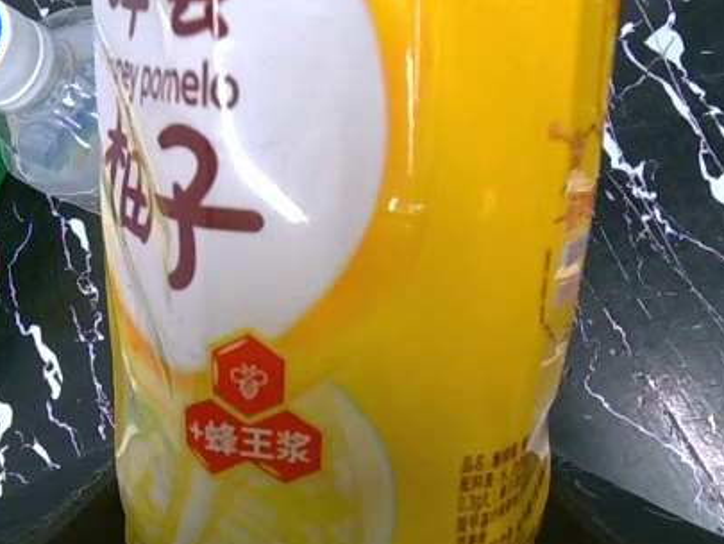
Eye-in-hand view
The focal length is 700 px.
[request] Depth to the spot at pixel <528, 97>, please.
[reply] 6 centimeters
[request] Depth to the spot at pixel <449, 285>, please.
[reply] 7 centimeters
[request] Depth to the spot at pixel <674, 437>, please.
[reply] 31 centimeters
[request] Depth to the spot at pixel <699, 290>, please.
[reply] 32 centimeters
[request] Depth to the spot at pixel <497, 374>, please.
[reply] 7 centimeters
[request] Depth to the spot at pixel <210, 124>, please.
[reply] 6 centimeters
